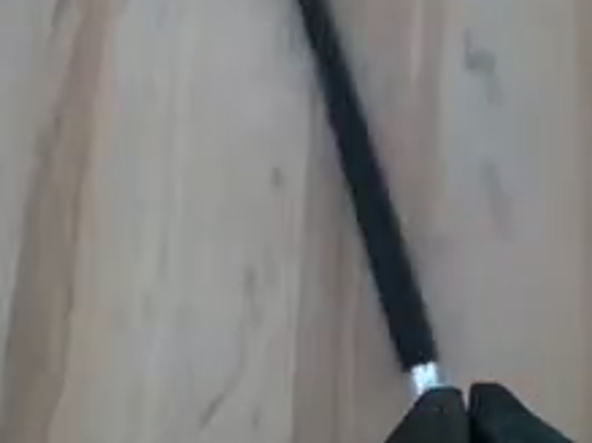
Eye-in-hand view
how far away is the spot at (63, 352) from the camera in this shot 14.4 cm
So is the spot at (339, 255) further from the camera than 7.2 cm, would you say? Yes or no? yes
Tell me the distance from the viewpoint to the spot at (563, 263). 13.9 cm
